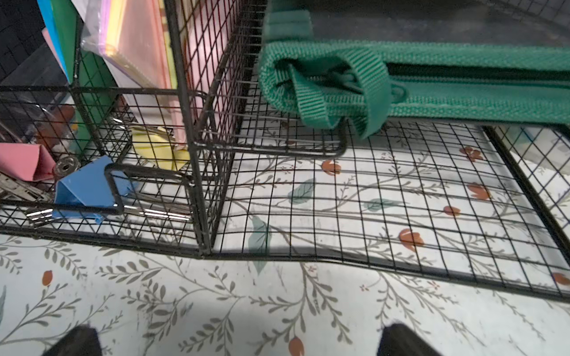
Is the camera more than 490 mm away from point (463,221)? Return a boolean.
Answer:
false
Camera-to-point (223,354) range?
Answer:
approximately 154 mm
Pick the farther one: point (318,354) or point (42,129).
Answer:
point (42,129)
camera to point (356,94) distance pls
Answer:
approximately 119 mm
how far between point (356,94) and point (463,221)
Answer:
approximately 152 mm
